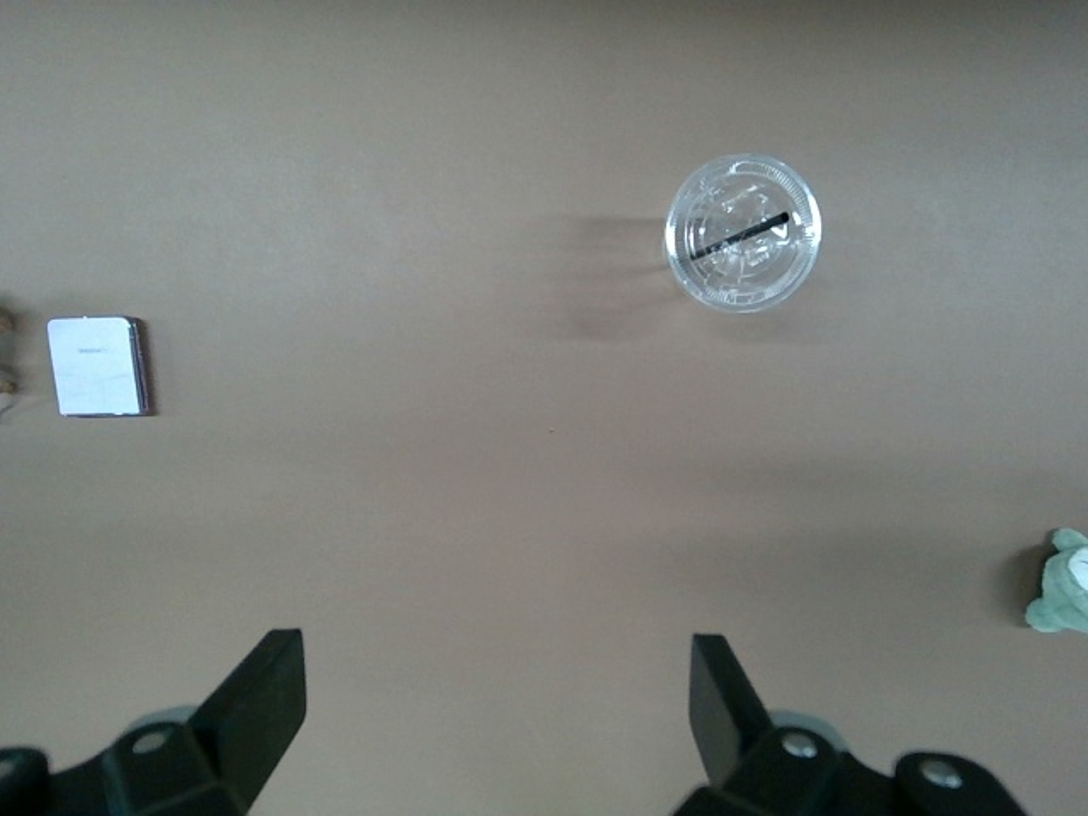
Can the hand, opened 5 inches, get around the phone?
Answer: Yes
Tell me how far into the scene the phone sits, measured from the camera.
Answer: 22.2 inches
